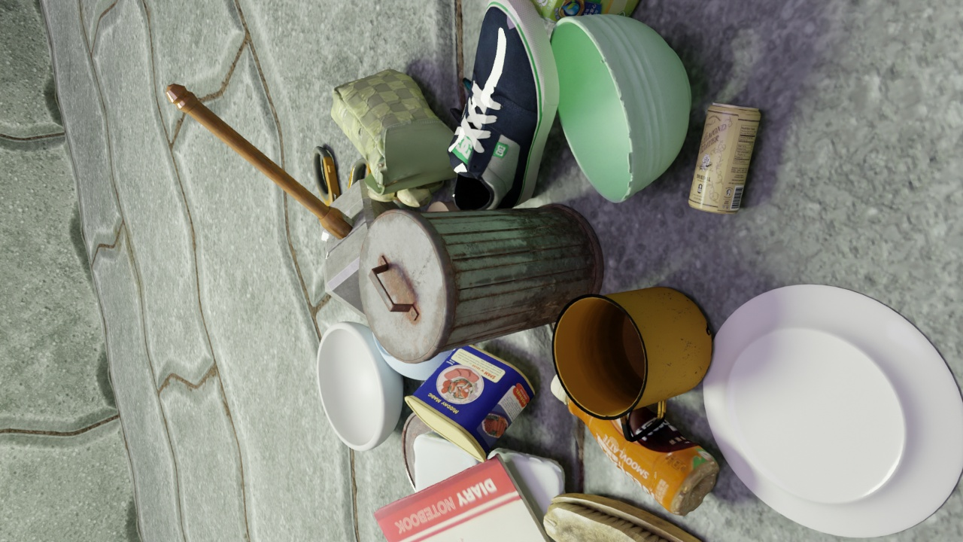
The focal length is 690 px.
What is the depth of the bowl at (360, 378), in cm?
95.0
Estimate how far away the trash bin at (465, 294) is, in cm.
63.3
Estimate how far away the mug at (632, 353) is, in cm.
57.9
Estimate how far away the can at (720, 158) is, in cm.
52.9
